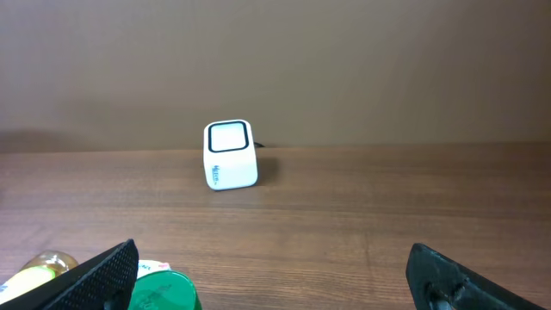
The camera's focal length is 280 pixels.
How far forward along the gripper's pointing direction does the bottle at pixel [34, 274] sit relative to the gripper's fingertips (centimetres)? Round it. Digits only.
14
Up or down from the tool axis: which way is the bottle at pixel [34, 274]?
down
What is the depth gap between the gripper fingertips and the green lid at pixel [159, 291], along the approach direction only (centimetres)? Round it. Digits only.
7
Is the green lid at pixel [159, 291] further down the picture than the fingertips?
yes
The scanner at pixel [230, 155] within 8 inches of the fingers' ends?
no
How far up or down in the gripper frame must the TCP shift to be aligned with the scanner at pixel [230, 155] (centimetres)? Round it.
down by 13
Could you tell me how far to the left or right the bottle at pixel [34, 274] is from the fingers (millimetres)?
left by 251
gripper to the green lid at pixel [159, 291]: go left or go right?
left
